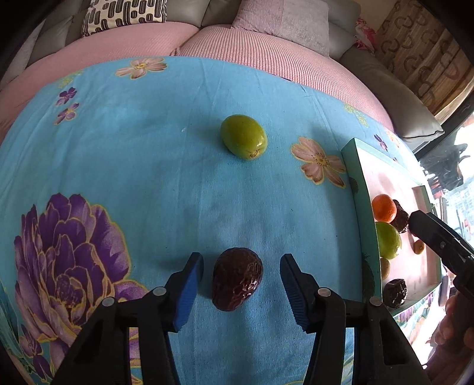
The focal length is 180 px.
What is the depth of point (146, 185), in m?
0.135
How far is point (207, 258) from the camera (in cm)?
12.7
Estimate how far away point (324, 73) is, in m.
0.354
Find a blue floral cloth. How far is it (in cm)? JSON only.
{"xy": [148, 154], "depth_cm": 14.6}
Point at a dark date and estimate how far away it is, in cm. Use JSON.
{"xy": [237, 279], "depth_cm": 10.2}
